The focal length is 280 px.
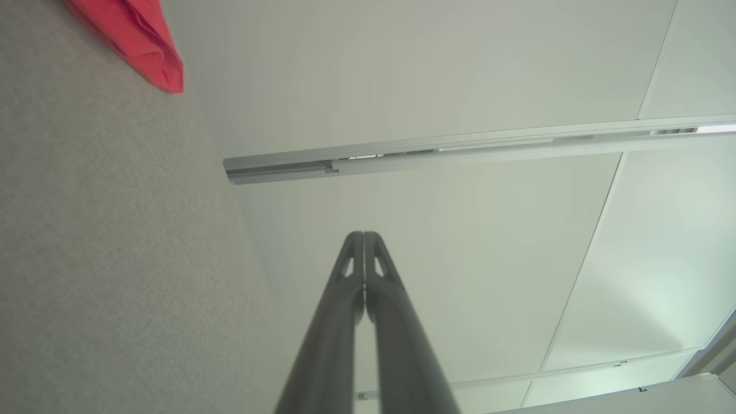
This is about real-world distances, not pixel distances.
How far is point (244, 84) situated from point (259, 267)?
0.379 meters

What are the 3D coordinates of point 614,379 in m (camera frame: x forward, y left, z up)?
(1.315, -1.198, -0.790)

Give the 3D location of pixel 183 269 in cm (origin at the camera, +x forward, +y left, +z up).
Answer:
(24.9, 16.7, -4.6)

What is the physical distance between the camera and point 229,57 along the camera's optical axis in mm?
547

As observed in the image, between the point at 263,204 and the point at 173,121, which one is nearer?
the point at 173,121

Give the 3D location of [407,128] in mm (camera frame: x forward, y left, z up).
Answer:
(655, -88, 210)

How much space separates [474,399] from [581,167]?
43.67 inches

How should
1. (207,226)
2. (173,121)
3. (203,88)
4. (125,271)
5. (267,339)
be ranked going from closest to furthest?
1. (125,271)
2. (173,121)
3. (207,226)
4. (267,339)
5. (203,88)

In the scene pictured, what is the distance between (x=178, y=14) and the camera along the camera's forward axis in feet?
1.643

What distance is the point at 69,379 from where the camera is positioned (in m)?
0.138

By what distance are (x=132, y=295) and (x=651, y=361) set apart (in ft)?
6.435

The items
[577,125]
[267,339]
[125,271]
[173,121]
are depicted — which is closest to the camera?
[125,271]

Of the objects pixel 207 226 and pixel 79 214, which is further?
pixel 207 226

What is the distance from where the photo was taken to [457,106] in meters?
0.639

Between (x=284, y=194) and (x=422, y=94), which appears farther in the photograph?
(x=284, y=194)

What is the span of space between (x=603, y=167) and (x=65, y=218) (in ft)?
3.377

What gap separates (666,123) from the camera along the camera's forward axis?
0.700 metres

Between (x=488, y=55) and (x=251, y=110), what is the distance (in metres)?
0.518

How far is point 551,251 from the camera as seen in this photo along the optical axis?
2.916 ft

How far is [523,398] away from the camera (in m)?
1.320

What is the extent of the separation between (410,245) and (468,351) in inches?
23.07

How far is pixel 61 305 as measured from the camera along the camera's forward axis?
0.460 feet

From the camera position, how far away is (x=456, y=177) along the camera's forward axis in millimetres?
740
